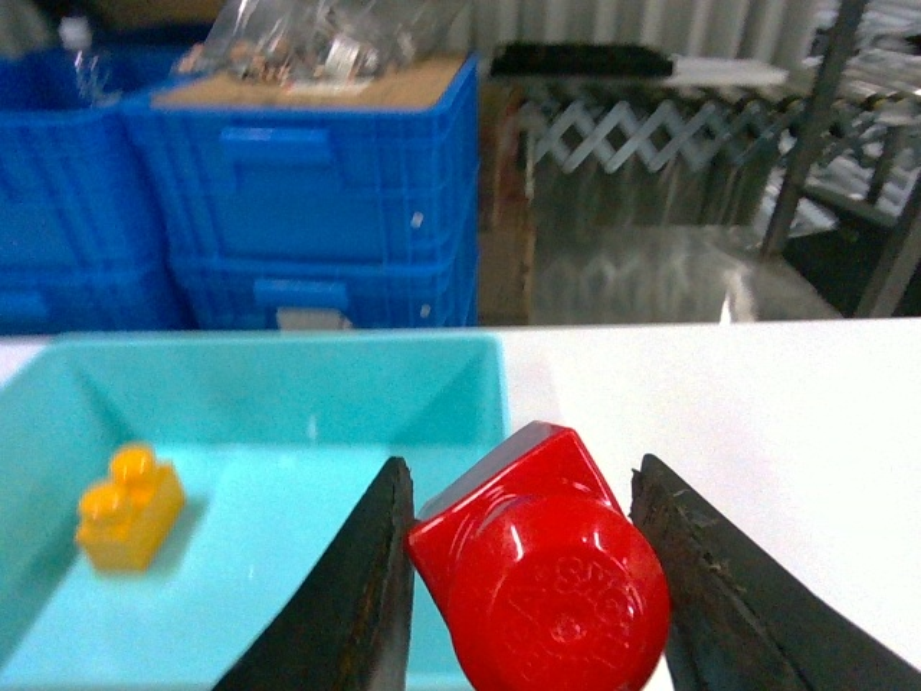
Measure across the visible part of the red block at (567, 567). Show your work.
Real span ~ 2.7 cm
Opposite edges: (452, 643), (633, 525)
Span in the image = sqrt((633 - 452)**2 + (643 - 525)**2) = 216 px
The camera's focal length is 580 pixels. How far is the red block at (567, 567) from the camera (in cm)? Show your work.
Distance from the camera = focal length * real span / span in the image = 580 * 2.7 / 216 = 7.2 cm
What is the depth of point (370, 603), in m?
0.069
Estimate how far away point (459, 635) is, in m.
0.070
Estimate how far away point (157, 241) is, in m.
0.631
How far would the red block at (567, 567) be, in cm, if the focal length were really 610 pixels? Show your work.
Distance from the camera = focal length * real span / span in the image = 610 * 2.7 / 216 = 7.6 cm
